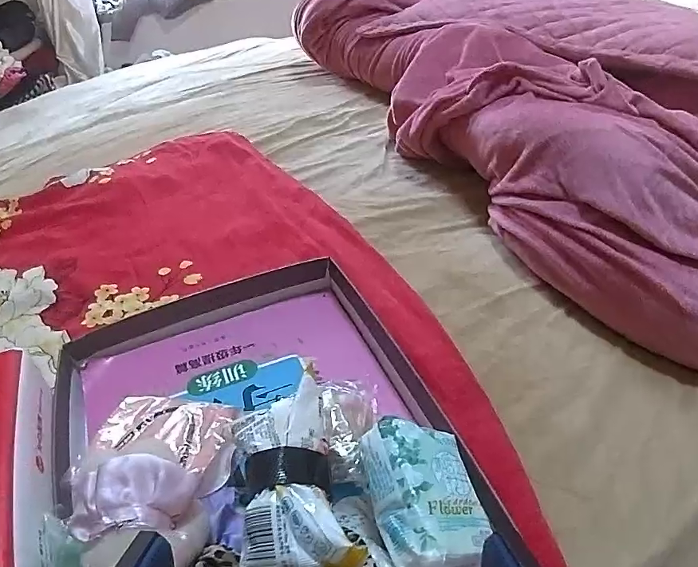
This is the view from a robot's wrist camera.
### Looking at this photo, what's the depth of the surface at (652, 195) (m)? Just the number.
0.351

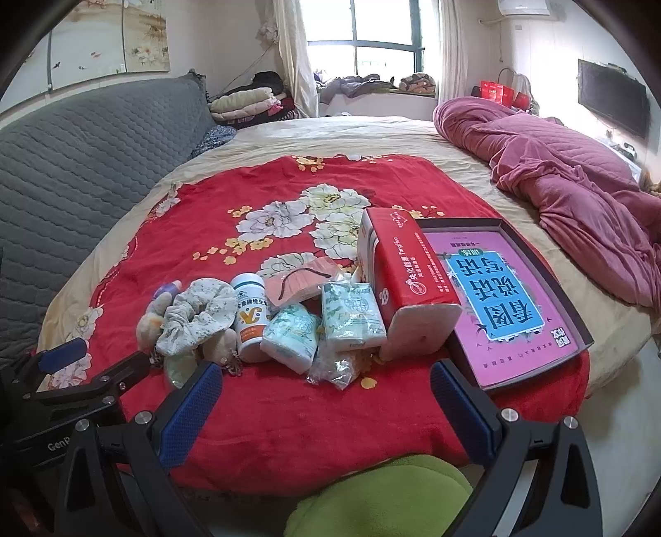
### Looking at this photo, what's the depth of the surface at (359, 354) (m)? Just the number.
0.243

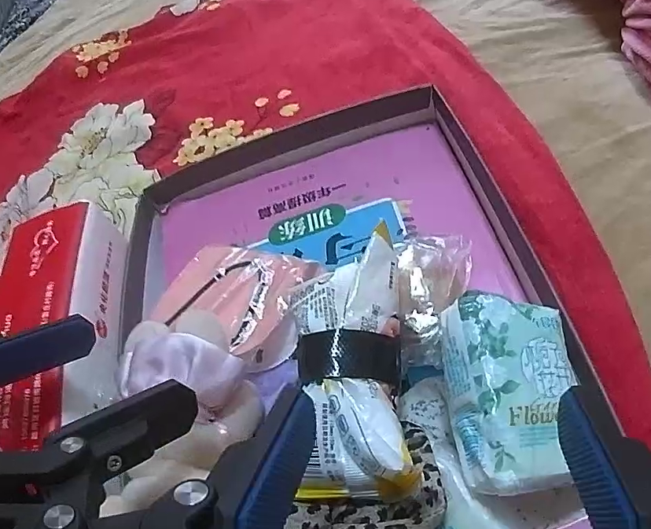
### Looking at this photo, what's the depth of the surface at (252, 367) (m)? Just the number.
0.215

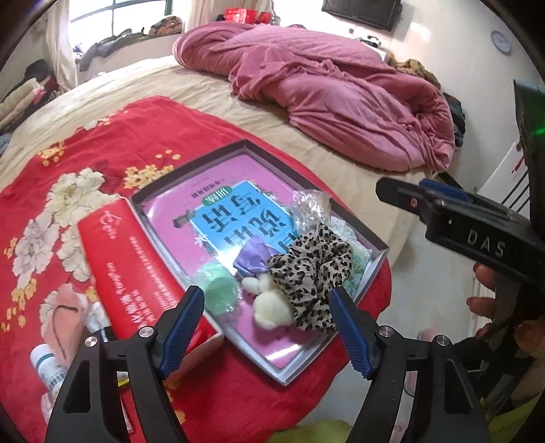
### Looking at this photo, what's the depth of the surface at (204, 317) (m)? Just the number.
0.145

